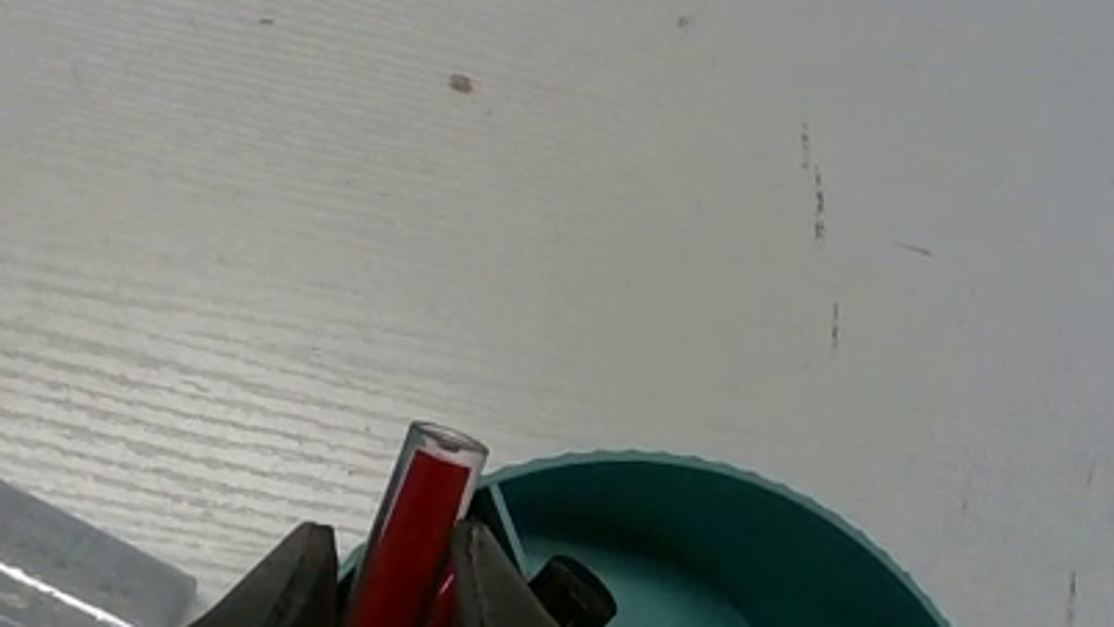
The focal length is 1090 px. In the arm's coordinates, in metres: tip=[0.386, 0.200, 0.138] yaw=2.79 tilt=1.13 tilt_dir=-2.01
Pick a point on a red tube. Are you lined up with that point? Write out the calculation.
Red tube: pixel (407, 584)
Going straight down, the gripper lands at: (374, 568)
Gap right in the picture: about 0.005 m
Gap up in the picture: about -0.002 m
Picture right, in the arm's axes = (cos(yaw), sin(yaw)) = (cos(2.79), sin(2.79)) = (-0.939, 0.344)
Picture up, in the arm's axes = (-sin(yaw), cos(yaw)) = (-0.344, -0.939)
Move = gap right * picture right + gap up * picture up = 0.005 * (-0.939, 0.344) + (-0.002) * (-0.344, -0.939) = (-0.004, 0.004) m
Target = tip + move = (0.386, 0.200) + (-0.004, 0.004) = (0.382, 0.204) m
Length of the move = sqrt((-0.004)^2 + 0.004^2) = 0.006 m
Lined up (within 0.02 m)? 0.006 < 0.02, so yes
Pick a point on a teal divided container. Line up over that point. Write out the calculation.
Teal divided container: pixel (797, 556)
Going straight down, the gripper lands at: (374, 568)
Gap right in the picture: about 0.089 m
Gap up in the picture: about 0.008 m
Picture right, in the arm's axes = (cos(yaw), sin(yaw)) = (cos(2.79), sin(2.79)) = (-0.939, 0.344)
Picture up, in the arm's axes = (-sin(yaw), cos(yaw)) = (-0.344, -0.939)
Move = gap right * picture right + gap up * picture up = 0.089 * (-0.939, 0.344) + 0.008 * (-0.344, -0.939) = (-0.086, 0.023) m
Target = tip + move = (0.386, 0.200) + (-0.086, 0.023) = (0.300, 0.223) m
Length of the move = sqrt((-0.086)^2 + 0.023^2) = 0.089 m
Already lined up (within 0.02 m)? 0.089 >= 0.02, so no
